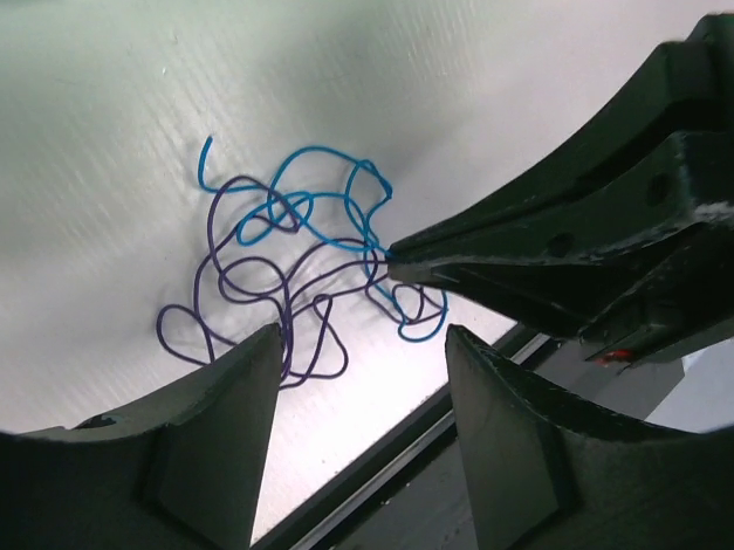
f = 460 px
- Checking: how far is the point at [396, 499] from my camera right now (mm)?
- about 263 millimetres
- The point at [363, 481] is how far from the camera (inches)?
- about 9.9 inches
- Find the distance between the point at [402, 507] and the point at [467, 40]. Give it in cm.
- about 25.5 centimetres
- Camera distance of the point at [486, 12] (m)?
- about 0.225 metres
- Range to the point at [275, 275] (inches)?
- about 7.9 inches
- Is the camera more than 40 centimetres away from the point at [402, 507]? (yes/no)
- no
